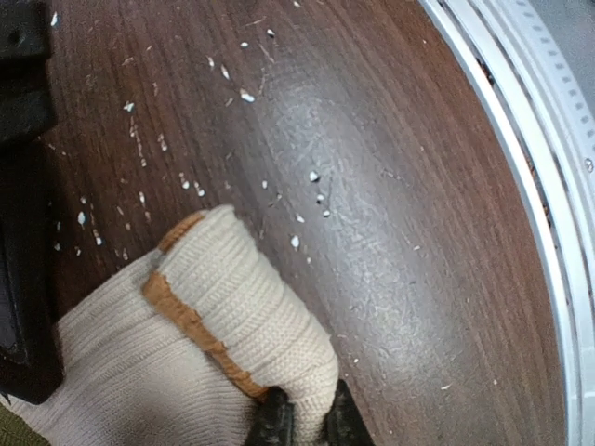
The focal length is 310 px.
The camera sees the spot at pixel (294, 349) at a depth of seventy-eight millimetres.
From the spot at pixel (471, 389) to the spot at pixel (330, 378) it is ninety-one millimetres.
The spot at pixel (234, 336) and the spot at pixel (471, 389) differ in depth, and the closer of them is the spot at pixel (234, 336).
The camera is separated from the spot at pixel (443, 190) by one hundred twenty-four millimetres.
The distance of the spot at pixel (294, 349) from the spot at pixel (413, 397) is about seventy-two millimetres.
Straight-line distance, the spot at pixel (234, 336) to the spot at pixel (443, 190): one hundred one millimetres.
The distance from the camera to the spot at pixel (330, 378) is seventy-eight millimetres.
